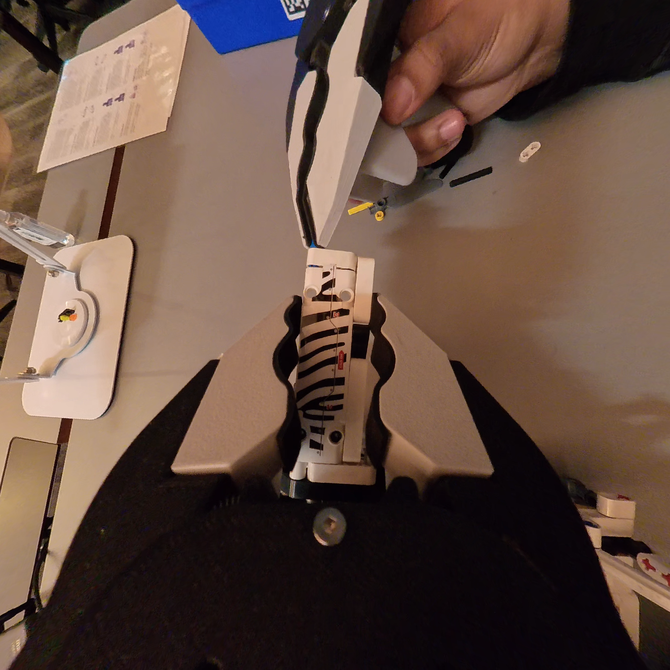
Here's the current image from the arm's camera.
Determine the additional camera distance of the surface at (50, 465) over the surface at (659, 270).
about 15.2 centimetres

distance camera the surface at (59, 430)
about 33.5 centimetres

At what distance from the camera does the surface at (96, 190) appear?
about 39.7 centimetres

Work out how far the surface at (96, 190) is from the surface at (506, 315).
about 53.5 centimetres

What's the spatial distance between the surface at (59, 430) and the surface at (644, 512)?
about 53.5 centimetres

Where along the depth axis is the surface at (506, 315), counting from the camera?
about 20.1 centimetres

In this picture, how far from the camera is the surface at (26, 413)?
about 36.0 centimetres

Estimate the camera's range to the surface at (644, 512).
about 16.0 centimetres

